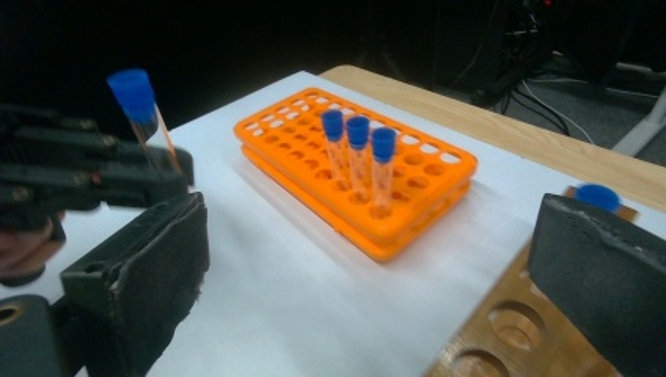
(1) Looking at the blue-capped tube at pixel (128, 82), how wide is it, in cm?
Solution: Around 1.4 cm
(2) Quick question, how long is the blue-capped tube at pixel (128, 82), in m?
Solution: Around 0.047 m
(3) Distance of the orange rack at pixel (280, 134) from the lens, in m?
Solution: Around 0.366 m
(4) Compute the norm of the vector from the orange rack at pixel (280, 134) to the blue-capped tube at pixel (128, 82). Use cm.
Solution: Around 22.1 cm
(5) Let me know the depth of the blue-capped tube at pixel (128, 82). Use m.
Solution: Around 0.148 m
